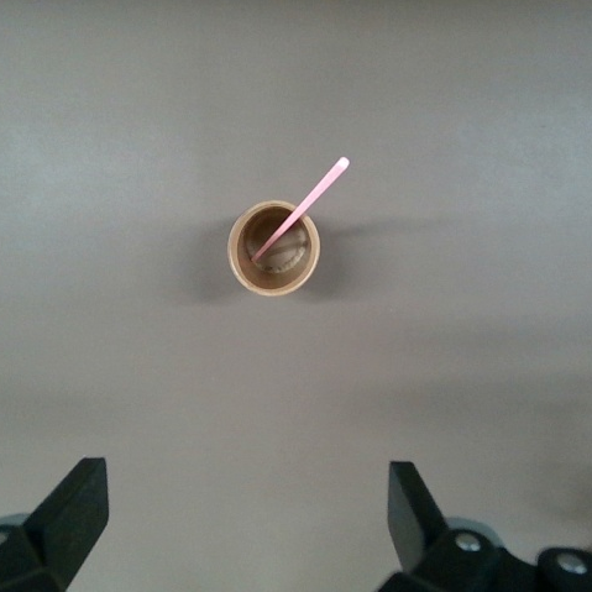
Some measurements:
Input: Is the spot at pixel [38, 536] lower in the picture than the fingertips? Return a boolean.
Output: True.
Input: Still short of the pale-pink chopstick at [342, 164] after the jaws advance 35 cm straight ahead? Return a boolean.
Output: False
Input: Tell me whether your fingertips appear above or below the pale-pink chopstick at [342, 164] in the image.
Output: The fingertips appear below the pale-pink chopstick at [342, 164] in the image.
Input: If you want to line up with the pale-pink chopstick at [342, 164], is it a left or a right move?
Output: I'm going with right.
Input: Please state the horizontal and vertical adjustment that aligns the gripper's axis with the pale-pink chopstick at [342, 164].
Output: You'd move 5.5 cm to the right and 13.3 cm up.
